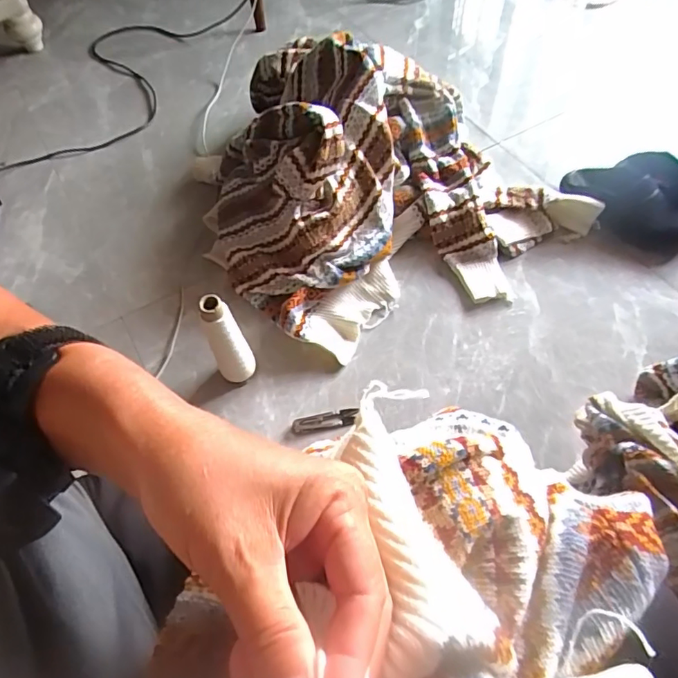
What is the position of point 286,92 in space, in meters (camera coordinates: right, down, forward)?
(-0.102, -0.483, 1.012)

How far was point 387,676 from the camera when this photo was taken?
185mm

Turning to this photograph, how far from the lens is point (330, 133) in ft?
2.567

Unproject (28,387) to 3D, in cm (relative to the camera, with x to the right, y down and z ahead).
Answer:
(-13.2, 2.1, 22.0)

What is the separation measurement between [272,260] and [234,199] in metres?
0.138

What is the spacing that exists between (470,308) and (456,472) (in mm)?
602

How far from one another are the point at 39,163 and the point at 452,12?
1286mm

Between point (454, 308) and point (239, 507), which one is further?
point (454, 308)

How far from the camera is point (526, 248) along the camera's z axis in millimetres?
877

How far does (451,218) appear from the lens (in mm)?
876

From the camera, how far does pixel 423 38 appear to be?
1.313 m

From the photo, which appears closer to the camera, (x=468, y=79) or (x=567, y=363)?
(x=567, y=363)

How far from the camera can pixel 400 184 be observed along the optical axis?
885 millimetres

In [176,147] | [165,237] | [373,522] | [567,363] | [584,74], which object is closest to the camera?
[373,522]

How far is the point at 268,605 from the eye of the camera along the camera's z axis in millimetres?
171

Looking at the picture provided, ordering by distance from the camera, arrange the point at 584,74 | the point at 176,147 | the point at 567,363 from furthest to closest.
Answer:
1. the point at 584,74
2. the point at 176,147
3. the point at 567,363

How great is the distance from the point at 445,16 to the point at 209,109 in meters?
0.915

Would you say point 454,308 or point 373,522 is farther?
point 454,308

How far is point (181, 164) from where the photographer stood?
3.363 ft

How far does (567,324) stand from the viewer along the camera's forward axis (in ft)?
2.614

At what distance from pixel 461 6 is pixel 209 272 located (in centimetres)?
132.4

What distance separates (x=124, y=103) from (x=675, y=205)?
43.40 inches

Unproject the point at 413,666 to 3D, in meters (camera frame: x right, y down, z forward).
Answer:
(0.026, 0.115, 0.182)
